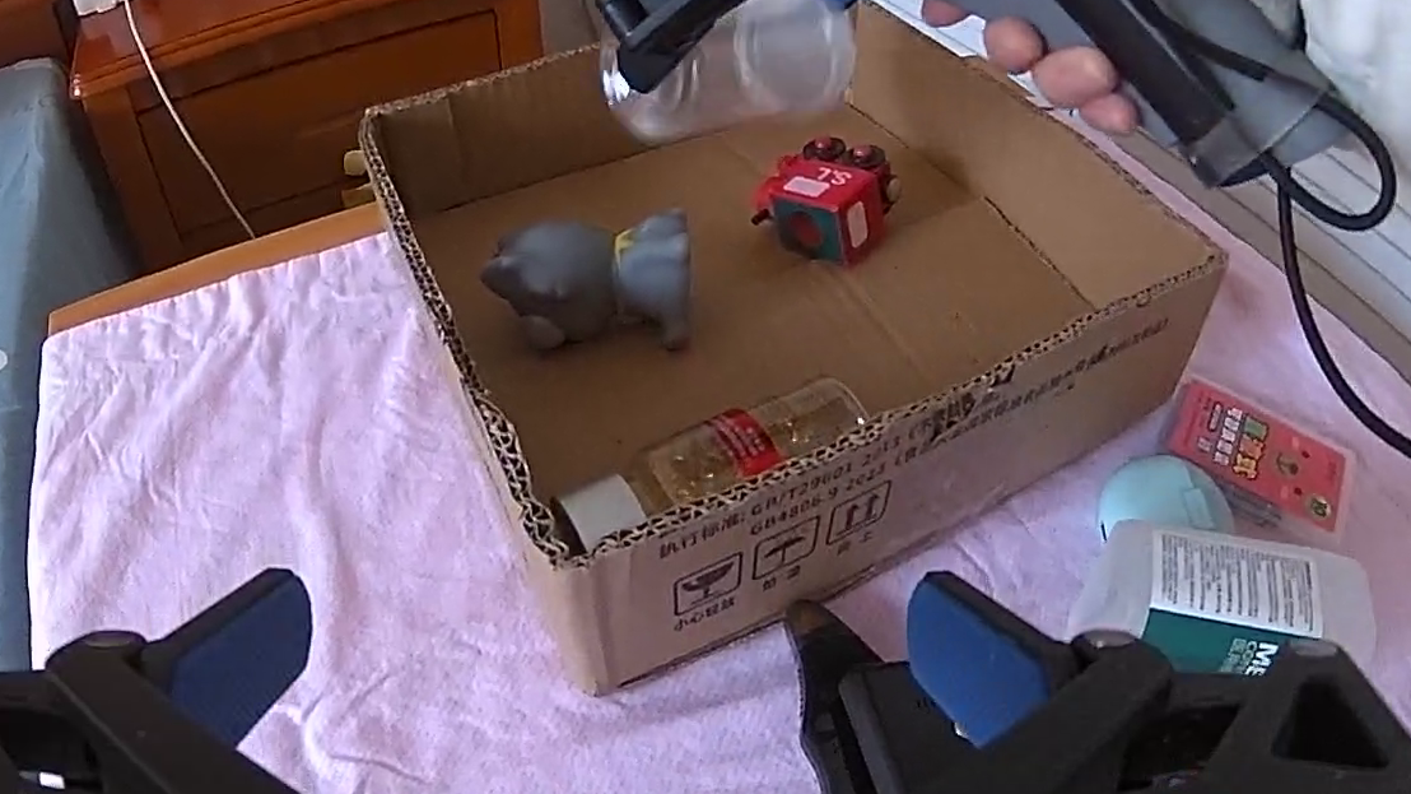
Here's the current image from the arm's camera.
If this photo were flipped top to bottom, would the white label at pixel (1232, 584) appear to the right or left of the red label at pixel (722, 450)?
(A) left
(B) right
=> B
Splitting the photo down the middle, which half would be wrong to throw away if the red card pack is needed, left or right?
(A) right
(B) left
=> A
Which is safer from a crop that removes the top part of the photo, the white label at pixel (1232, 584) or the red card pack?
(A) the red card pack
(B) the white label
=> B
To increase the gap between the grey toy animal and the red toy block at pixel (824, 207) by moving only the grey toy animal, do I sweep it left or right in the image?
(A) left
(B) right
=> A
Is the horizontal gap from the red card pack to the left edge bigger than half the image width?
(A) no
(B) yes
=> B
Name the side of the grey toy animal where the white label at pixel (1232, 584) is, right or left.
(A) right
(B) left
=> A
